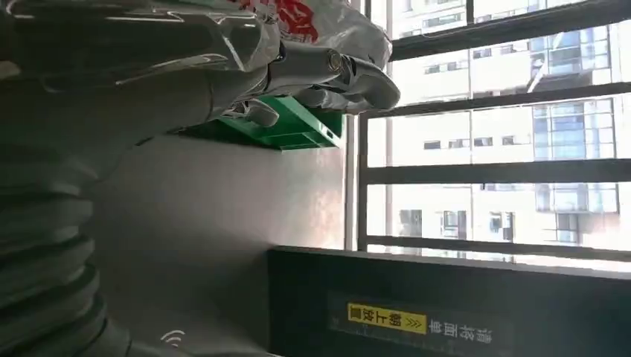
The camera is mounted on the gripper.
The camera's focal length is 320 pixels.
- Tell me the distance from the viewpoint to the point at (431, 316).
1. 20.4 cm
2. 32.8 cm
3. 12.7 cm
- 2.
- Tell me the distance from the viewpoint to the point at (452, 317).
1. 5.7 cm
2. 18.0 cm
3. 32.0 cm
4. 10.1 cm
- 3.
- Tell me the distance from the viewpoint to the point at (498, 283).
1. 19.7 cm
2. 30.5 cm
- 2.
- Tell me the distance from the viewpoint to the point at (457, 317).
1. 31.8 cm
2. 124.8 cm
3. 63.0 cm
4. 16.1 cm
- 1.
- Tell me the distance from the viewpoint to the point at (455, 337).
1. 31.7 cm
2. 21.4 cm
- 1.
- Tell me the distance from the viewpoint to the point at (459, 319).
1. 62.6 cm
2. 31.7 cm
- 2.
